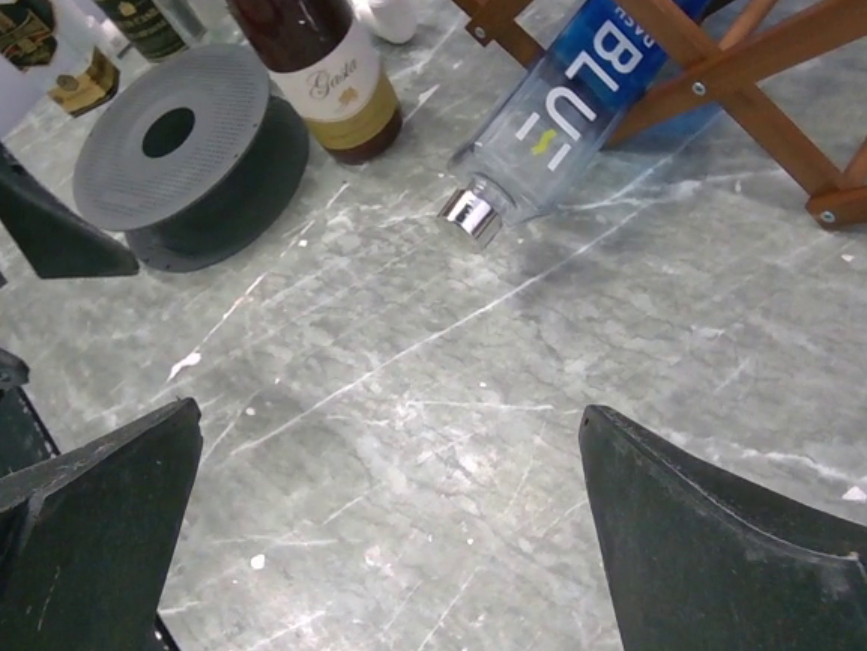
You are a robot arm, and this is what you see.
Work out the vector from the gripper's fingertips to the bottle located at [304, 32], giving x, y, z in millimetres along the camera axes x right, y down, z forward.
(-66, -222, 283)
